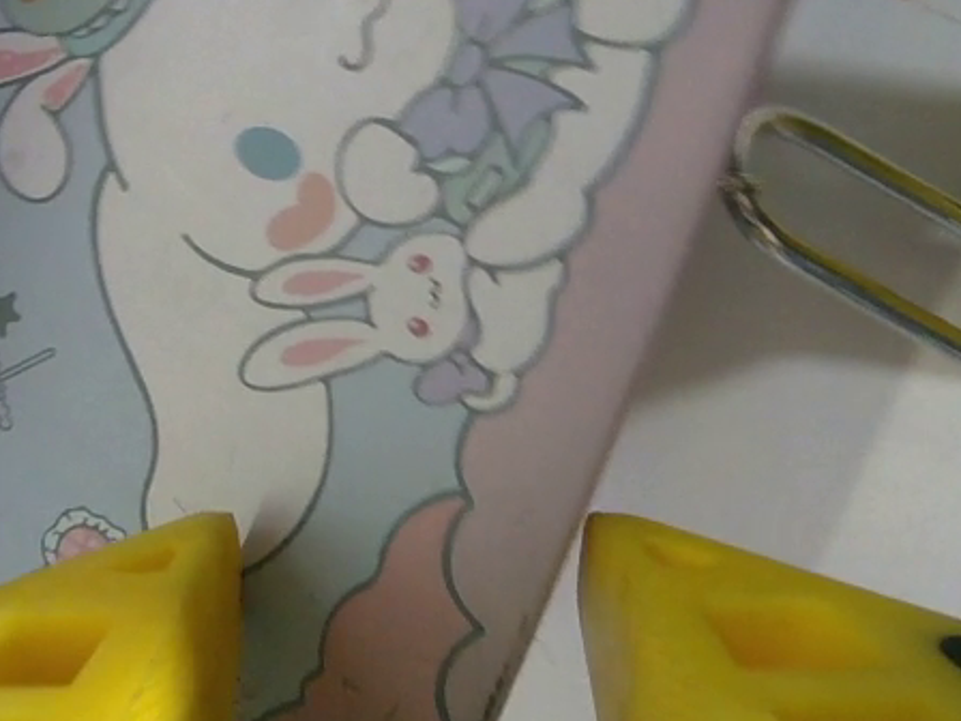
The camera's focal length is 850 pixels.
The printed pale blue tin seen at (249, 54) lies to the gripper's left.
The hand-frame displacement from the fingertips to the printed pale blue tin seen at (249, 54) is 0.7 in to the left, 2.0 in up and 0.9 in forward.
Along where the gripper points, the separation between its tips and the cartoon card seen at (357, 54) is 0.7 in.
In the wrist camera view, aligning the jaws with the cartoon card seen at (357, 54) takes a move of 0.2 in to the left and 2.0 in up.
